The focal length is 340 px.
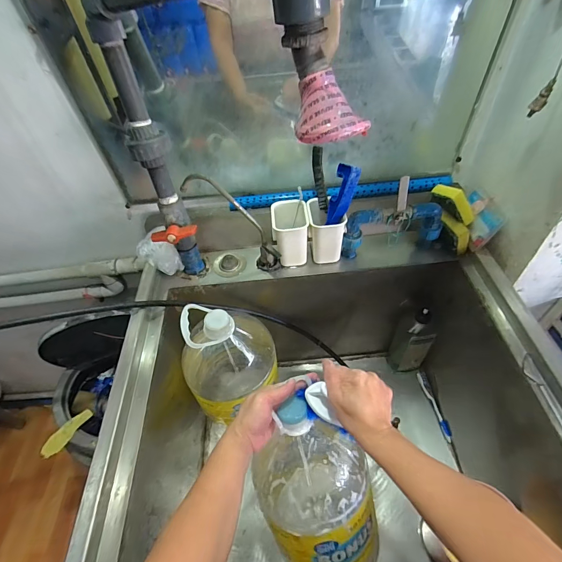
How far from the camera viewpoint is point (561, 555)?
281 mm

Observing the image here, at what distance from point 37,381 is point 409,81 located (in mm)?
1853

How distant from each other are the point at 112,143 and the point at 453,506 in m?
0.79

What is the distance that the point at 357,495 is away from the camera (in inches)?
19.71

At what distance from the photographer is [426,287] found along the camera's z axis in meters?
0.84

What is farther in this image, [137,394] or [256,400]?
[137,394]

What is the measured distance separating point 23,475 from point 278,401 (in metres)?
1.50

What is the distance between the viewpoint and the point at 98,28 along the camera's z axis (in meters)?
0.47

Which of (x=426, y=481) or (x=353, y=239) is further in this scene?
(x=353, y=239)

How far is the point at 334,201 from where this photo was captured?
26.64 inches

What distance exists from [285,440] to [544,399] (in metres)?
0.40

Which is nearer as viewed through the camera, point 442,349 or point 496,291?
point 496,291

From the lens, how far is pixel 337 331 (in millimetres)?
1118

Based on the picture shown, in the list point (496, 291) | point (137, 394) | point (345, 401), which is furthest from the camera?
point (496, 291)

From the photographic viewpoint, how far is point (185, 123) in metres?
1.17

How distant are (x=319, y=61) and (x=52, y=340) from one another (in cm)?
87.5

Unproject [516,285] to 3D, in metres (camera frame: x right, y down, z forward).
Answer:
(0.461, 0.008, 0.664)

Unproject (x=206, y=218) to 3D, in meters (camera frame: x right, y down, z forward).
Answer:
(-0.170, -0.142, 0.770)

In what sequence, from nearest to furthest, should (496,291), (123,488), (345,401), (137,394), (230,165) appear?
(345,401)
(123,488)
(137,394)
(496,291)
(230,165)

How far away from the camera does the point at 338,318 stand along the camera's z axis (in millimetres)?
1114

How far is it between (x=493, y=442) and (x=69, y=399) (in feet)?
3.63

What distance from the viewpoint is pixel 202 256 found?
78.7 centimetres

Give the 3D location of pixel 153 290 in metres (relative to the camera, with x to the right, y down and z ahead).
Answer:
(-0.270, 0.021, 0.714)
